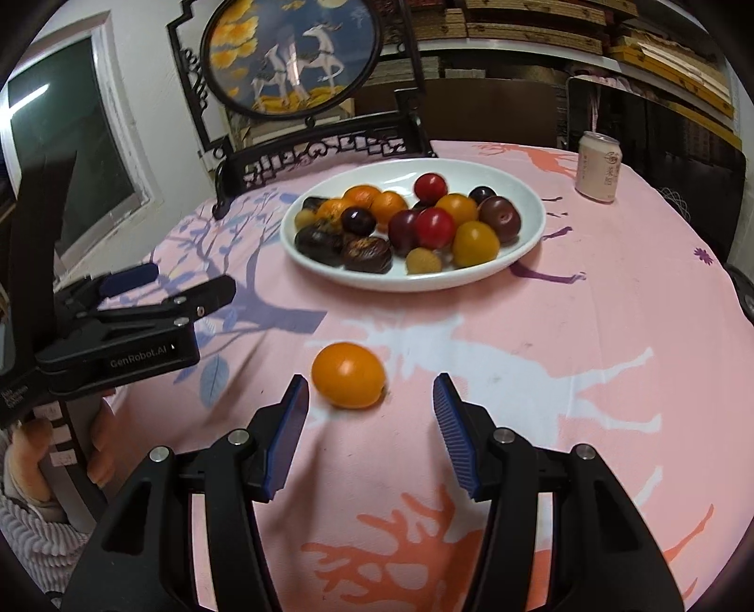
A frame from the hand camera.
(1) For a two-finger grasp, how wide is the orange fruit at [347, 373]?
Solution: about 1.6in
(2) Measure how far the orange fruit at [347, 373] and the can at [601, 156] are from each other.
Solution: about 15.2in
